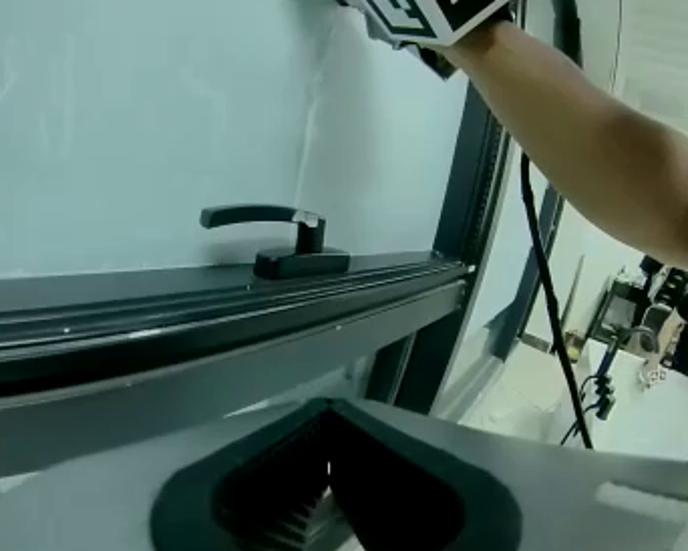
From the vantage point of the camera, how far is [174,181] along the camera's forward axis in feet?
0.722

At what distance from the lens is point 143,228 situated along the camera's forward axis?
21.4 cm

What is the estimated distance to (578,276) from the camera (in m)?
2.604

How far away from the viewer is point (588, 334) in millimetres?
2710

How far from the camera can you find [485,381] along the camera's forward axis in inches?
76.13

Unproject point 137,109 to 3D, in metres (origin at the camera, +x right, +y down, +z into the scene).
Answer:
(-0.152, -0.122, 0.178)

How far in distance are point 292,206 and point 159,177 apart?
0.465 ft

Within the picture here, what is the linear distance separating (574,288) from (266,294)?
3348mm

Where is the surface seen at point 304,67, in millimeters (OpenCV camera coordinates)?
(-38, -212, 267)

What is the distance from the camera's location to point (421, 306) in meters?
0.495

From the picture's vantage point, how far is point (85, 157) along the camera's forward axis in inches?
6.46

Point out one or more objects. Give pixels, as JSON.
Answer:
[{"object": "dark window handle", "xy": [308, 236]}]

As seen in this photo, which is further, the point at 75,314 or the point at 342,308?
the point at 342,308

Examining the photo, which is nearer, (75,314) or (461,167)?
(75,314)

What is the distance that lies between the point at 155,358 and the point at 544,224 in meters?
2.282

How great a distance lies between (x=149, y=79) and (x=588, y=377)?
1.745m

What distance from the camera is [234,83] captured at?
22.4 centimetres

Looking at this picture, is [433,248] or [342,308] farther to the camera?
[433,248]
